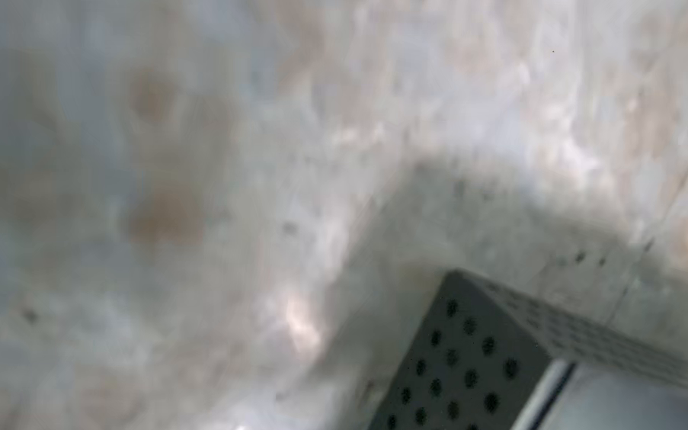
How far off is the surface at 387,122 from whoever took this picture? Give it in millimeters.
About 66 mm

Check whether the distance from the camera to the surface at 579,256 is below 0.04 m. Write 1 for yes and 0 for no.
0

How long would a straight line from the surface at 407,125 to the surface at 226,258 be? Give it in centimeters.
About 2.7 cm

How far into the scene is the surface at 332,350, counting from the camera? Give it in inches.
About 2.9 in

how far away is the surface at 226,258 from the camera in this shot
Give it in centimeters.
About 6.4 cm

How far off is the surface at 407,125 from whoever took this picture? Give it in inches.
About 2.6 in

